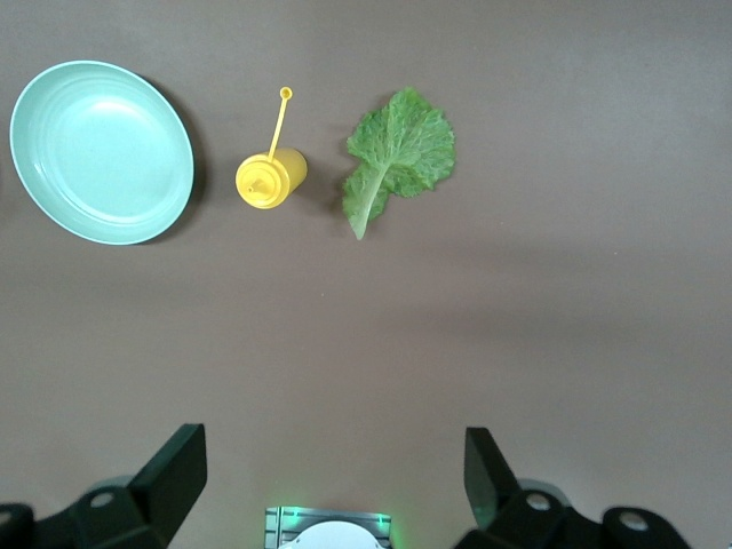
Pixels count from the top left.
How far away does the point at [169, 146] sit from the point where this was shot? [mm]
506

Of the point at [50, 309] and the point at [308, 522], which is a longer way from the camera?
point at [308, 522]

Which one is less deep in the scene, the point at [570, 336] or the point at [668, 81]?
point at [668, 81]

